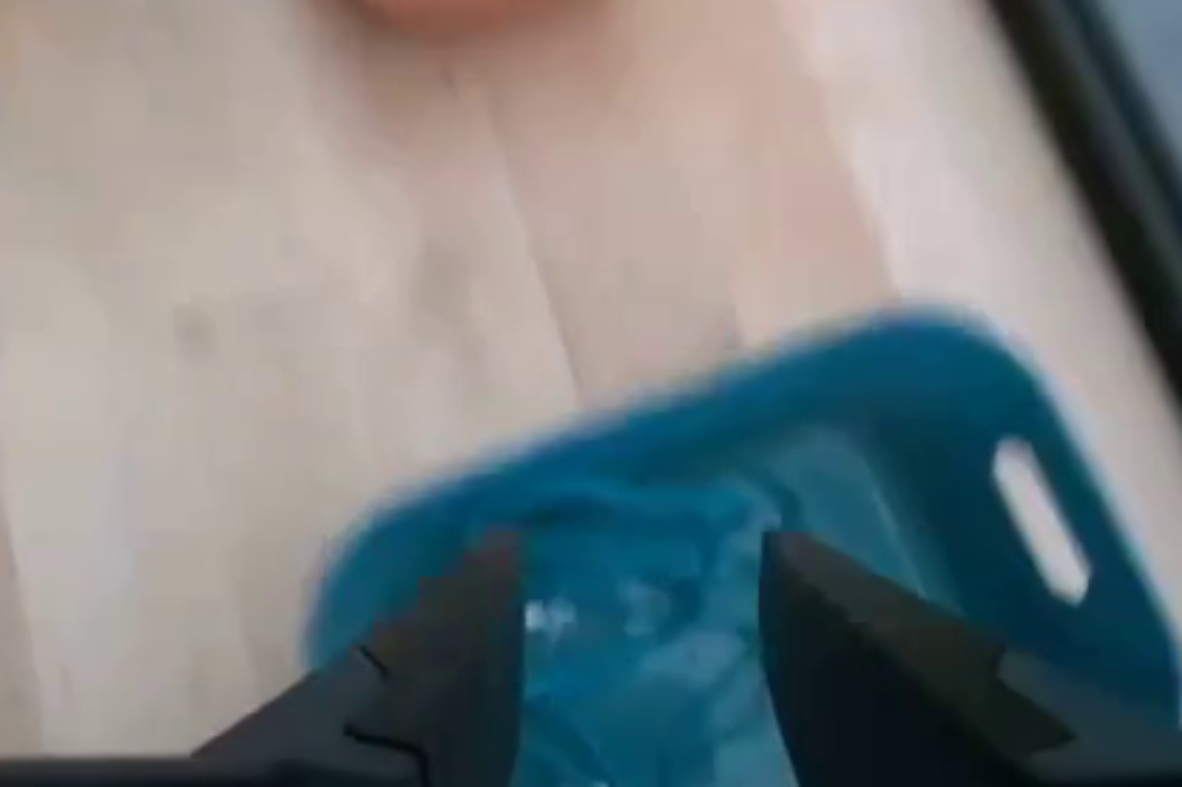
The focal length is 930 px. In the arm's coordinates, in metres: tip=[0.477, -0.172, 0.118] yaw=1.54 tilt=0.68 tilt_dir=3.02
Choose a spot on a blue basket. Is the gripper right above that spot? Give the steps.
Blue basket: pixel (691, 640)
Where the gripper would land: (572, 639)
Gap right in the picture ≈ 0.028 m
Gap up in the picture ≈ 0.000 m
Picture right, in the arm's axes = (cos(yaw), sin(yaw)) = (cos(1.54), sin(1.54)) = (0.031, 1.000)
Picture up, in the arm's axes = (-sin(yaw), cos(yaw)) = (-1.000, 0.031)
Move = gap right × picture right + gap up × picture up = 0.028 × (0.031, 1.000) + 0.000 × (-1.000, 0.031) = (0.001, 0.028) m
New position = tip + move = (0.477, -0.172) + (0.001, 0.028) = (0.478, -0.144) m
Length of the move = √(0.001² + 0.028²) = 0.028 m
Lined up (within 0.02 m)? 0.028 ≥ 0.02, so no
